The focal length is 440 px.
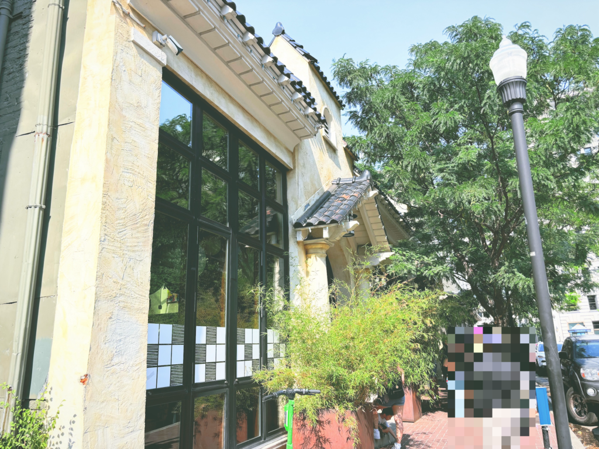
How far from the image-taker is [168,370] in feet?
15.8

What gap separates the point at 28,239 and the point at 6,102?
5.94 ft

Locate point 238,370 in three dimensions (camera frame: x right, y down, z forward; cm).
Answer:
(-84, 203, 614)

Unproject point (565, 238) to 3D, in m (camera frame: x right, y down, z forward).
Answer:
(7.45, 0.40, 12.39)

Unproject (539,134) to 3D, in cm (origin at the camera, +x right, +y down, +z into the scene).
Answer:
(548, -207, 1012)

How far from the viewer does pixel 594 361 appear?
35.2 feet

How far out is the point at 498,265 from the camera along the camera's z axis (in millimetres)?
11703

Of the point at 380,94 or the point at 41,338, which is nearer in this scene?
the point at 41,338

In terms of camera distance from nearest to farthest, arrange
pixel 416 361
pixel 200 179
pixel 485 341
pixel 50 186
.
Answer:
pixel 485 341, pixel 50 186, pixel 200 179, pixel 416 361

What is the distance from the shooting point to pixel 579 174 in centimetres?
1033

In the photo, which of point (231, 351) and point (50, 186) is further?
point (231, 351)

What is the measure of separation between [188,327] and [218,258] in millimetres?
1166

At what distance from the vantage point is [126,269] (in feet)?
13.4

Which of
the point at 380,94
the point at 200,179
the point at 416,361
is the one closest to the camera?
the point at 200,179

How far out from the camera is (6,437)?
3.34m

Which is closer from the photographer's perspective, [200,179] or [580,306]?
[200,179]

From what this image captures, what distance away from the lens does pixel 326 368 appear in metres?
5.59

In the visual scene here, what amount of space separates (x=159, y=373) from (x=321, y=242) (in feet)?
14.6

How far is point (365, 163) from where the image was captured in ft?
47.6

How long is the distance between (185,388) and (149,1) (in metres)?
4.40

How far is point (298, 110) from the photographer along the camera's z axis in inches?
310

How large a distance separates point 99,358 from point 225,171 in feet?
11.6

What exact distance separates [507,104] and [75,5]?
5.02 metres
